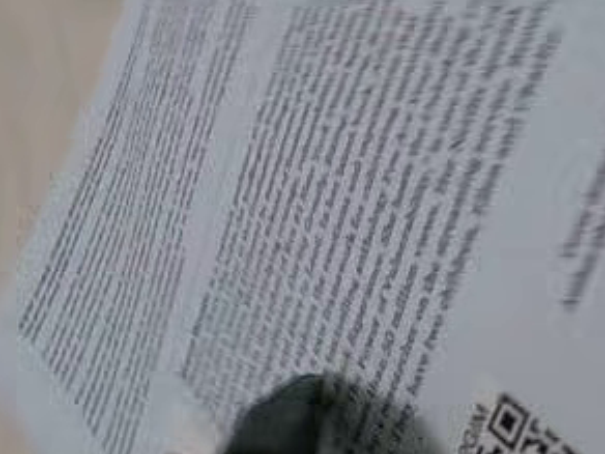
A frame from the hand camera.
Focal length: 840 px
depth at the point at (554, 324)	7.8cm.
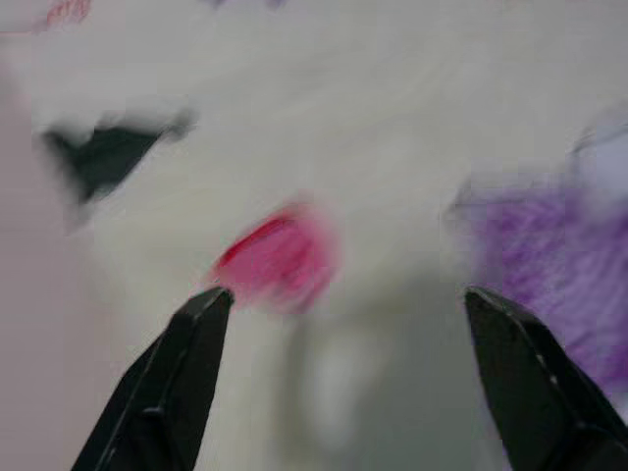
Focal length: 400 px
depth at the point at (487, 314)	9.9cm.
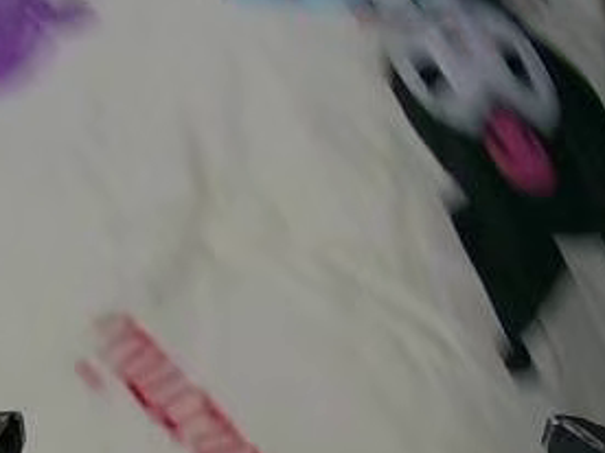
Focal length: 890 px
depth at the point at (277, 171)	39.8cm.
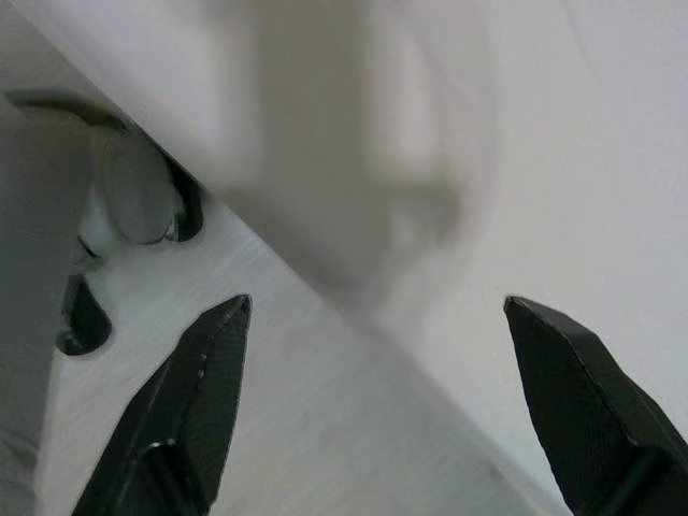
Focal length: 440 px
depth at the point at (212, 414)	8.0cm.
